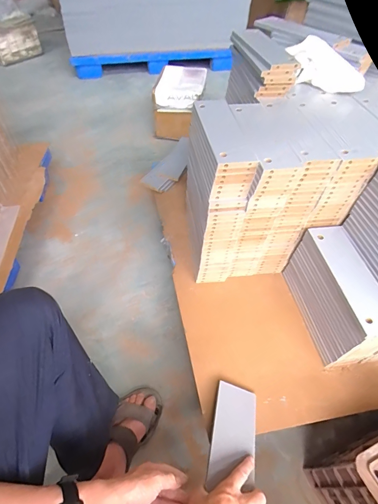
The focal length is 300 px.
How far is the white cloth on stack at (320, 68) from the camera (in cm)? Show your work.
Endpoints: (304, 39), (361, 90)
Physical span ≈ 19.9 cm
Span in the image = √((361 − 304)² + (90 − 39)²) = 76 px
Depth = focal length × physical span / span in the image = 300 × 19.9 / 76 = 78.6 cm
